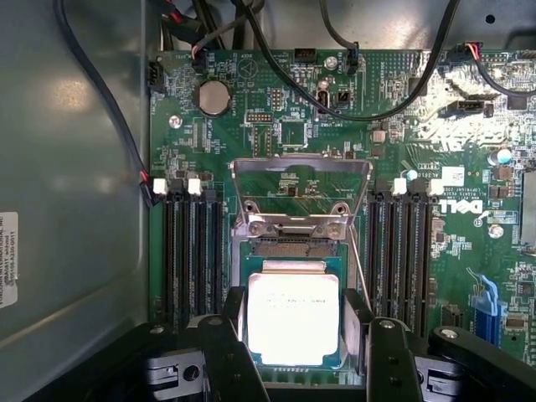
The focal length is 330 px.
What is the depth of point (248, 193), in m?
0.205
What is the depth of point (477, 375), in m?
0.086
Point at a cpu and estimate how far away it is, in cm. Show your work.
Location: (292, 323)
Endpoints: (293, 260), (293, 365)
Size in pixels = 365 - 260 = 105 px
Physical size ≈ 4.3 cm
Distance = focal length × physical size / size in pixels = 330 × 4.3 / 105 = 13.5 cm
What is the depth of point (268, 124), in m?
0.202
